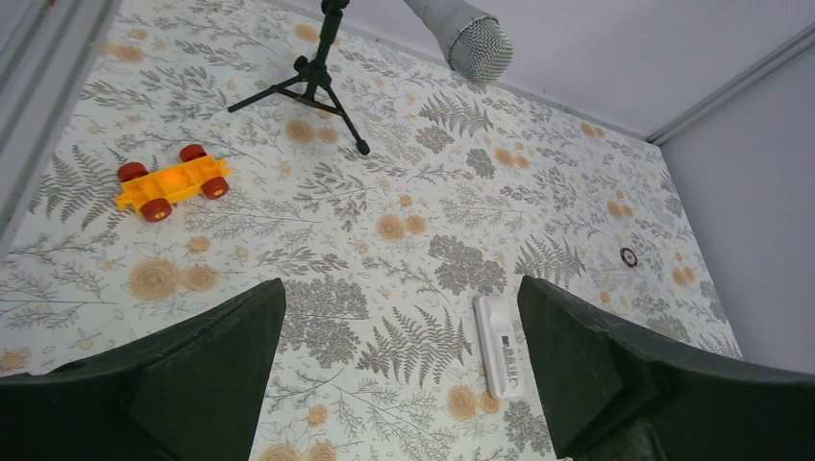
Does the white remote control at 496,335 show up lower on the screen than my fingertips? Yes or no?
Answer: yes
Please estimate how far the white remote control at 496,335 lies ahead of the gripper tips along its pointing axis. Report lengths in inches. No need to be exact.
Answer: 6 inches
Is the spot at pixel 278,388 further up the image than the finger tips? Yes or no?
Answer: no
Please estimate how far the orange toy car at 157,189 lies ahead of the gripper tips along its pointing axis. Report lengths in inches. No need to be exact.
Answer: 9 inches
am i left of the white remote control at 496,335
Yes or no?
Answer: yes
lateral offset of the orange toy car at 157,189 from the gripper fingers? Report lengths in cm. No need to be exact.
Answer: 26 centimeters to the left
